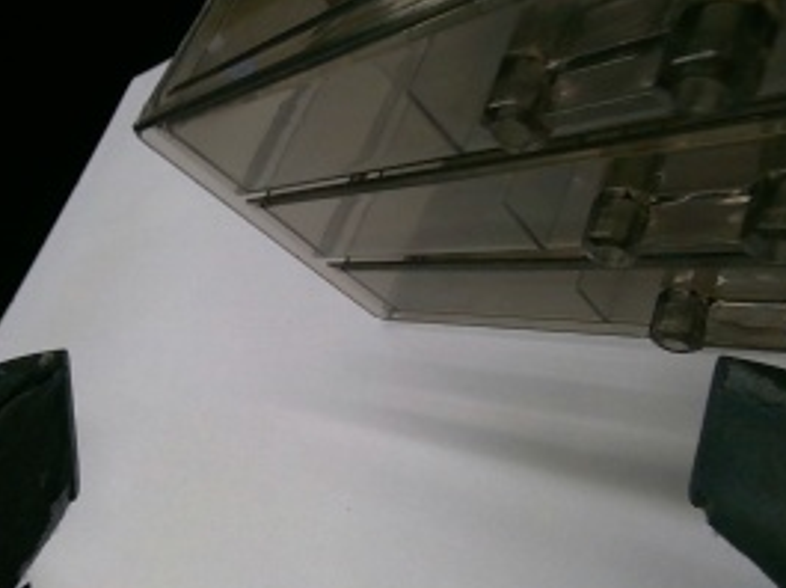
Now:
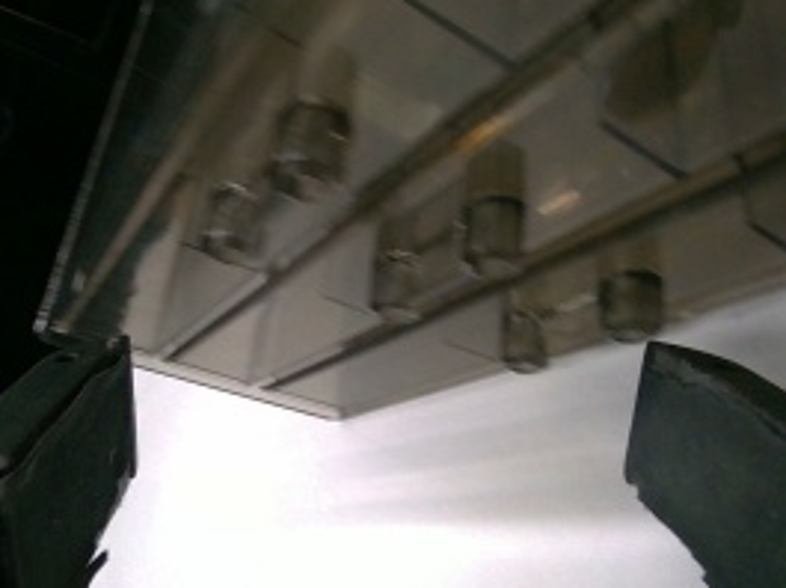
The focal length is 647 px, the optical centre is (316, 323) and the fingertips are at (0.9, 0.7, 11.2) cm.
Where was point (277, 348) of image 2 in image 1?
[369, 233]
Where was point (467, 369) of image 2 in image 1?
[574, 320]
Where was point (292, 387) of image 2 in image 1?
[364, 274]
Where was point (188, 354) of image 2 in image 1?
[283, 206]
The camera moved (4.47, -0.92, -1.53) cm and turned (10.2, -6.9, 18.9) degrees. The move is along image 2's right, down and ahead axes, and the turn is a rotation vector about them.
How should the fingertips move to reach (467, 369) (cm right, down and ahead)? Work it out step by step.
In image 1: (574, 320)
Lens distortion: small
With the camera's turn undone = (574, 320) rotated by (-10.2, 6.9, -18.9) degrees = (672, 335)
Shift in x = 672 - 467 = 205 px
Pixels from centre = 672 - 316 = 356 px
Depth = (focal length * move right - pixels from centre * move ahead) / shift = (647 * 4.47 - 356 * (-1.53)) / 205 = (2892.09 - (-544.68)) / 205 = 3436.77 / 205 = 16.8 cm
Right of the camera = (x - centre x) * depth / focal length = (467 - 316) * 16.8 / 647 = 3.9 cm
Down from the camera = (y - centre y) * depth / focal length = (369 - 323) * 16.8 / 647 = 1.2 cm
Offset = (right, down, depth) - fingertips = (3.9, 1.2, 16.8) - (0.9, 0.7, 11.2) = (3.0, 0.5, 5.6) cm
Between the fingers? no
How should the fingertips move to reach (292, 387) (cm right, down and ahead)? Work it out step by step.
In image 1: (364, 274)
Lens distortion: small
With the camera's turn undone = (364, 274) rotated by (-10.2, 6.9, -18.9) degrees = (442, 362)
Shift in x = 442 - 292 = 150 px
Pixels from centre = 442 - 316 = 126 px
Depth = (focal length * move right - pixels from centre * move ahead) / shift = (647 * 4.47 - 126 * (-1.53)) / 150 = (2892.09 - (-192.78)) / 150 = 3084.87 / 150 = 20.6 cm
Right of the camera = (x - centre x) * depth / focal length = (292 - 316) * 20.6 / 647 = -0.8 cm
Down from the camera = (y - centre y) * depth / focal length = (387 - 323) * 20.6 / 647 = 2.0 cm
Offset = (right, down, depth) - fingertips = (-0.8, 2.0, 20.6) - (0.9, 0.7, 11.2) = (-1.7, 1.3, 9.4) cm
Between the fingers? no
